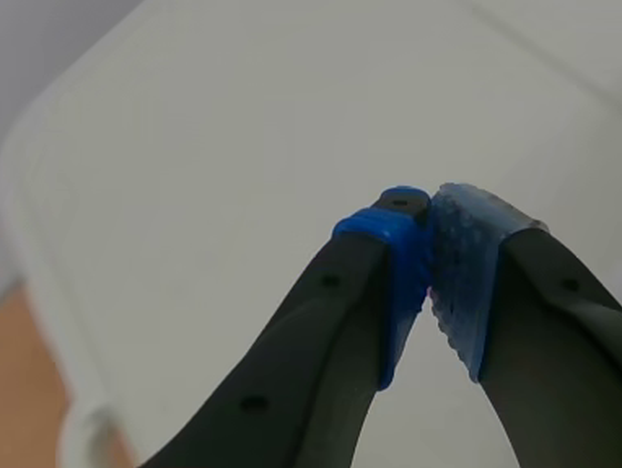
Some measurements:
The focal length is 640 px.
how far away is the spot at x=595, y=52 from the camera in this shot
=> 26.8 centimeters
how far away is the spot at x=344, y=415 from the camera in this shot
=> 8.1 centimeters
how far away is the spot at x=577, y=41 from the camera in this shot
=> 27.3 centimeters
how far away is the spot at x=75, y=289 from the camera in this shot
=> 35.1 centimeters
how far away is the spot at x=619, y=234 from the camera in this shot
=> 23.6 centimeters
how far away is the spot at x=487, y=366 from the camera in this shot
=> 10.1 centimeters
